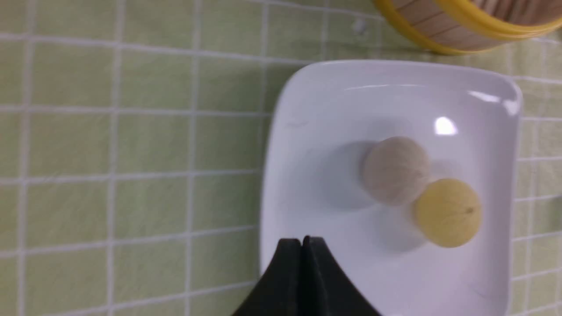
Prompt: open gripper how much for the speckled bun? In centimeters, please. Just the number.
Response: 4.8

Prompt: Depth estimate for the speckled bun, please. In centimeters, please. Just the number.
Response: 28.8

